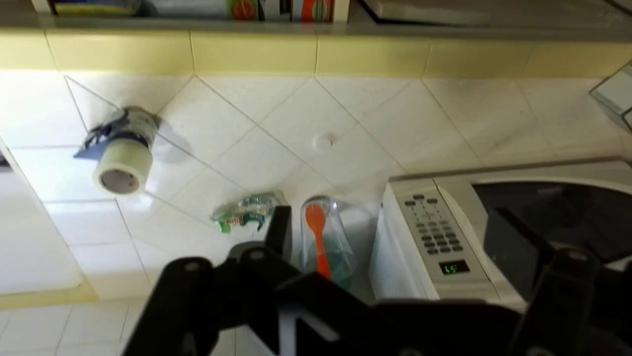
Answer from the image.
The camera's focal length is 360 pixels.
Looking at this photo, what's the depth of pixel (424,130)? Answer in a sentence.
Answer:
Its depth is about 58.6 cm.
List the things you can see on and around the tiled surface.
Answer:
I can see a microwave, a clear container with an orange utensil, a crumpled green and clear wrapper, a whitish cylindrical object with something blue by it, and black gripper parts.
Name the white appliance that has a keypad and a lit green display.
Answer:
a microwave oven
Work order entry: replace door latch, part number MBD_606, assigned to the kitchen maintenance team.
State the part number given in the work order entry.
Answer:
The part number is MBD_606.
Along the viewing direction, how far away is the orange spoon at (319,240)? Answer in a sentence.
Answer:
The depth is 60.8 cm.
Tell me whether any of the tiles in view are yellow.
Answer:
Yes, there is a row of yellow tiles.
